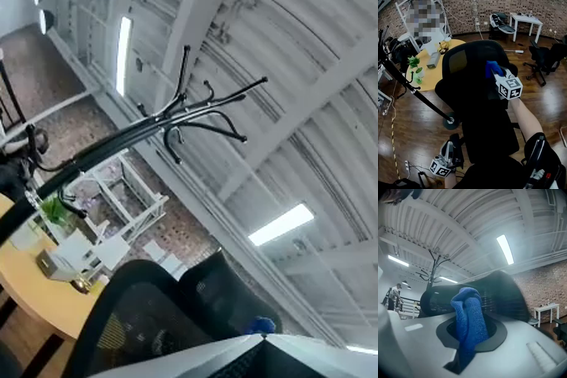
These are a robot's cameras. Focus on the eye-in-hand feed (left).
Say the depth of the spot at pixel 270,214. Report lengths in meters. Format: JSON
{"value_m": 2.56}
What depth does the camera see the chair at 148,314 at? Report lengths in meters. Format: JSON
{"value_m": 0.33}
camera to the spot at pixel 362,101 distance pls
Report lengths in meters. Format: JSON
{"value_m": 1.14}
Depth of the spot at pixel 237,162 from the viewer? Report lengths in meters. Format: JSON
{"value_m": 2.70}
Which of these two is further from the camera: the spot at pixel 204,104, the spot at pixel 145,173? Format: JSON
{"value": "spot at pixel 145,173"}
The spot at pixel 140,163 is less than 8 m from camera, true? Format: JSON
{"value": true}
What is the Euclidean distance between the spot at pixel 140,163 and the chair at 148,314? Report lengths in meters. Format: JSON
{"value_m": 3.44}
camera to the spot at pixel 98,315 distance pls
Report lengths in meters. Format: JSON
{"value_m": 0.29}
